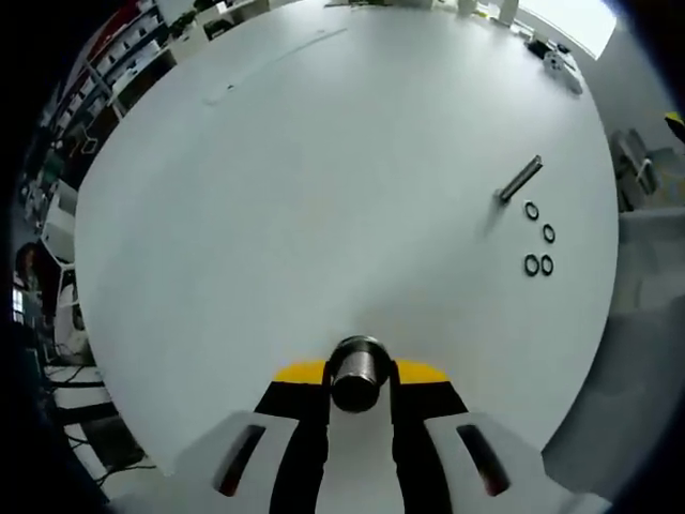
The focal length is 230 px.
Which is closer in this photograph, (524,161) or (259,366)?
(259,366)

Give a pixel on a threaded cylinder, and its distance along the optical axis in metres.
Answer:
(356,373), 0.078 metres

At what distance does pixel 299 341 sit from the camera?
14.8 cm

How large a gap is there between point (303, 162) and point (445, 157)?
0.13 metres

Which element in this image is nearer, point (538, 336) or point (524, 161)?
point (538, 336)

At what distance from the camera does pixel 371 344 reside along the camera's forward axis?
127 mm

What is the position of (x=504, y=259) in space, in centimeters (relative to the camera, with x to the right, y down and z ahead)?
(11.8, -0.2, 15.4)

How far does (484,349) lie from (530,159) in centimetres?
20.7

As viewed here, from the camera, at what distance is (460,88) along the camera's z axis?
20.4 cm

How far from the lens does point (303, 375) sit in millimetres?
84

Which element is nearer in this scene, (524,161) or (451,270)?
(451,270)

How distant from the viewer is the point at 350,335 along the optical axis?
0.15 m

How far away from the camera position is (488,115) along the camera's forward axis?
0.19 meters

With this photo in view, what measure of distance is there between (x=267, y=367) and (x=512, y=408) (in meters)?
0.20

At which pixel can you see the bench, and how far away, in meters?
(321, 193), 0.172 meters

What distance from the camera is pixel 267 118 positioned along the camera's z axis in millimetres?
199

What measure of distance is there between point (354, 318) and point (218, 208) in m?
0.15

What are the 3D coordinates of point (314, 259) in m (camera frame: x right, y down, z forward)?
(-0.031, -0.002, 0.160)

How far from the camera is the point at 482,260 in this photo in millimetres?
155
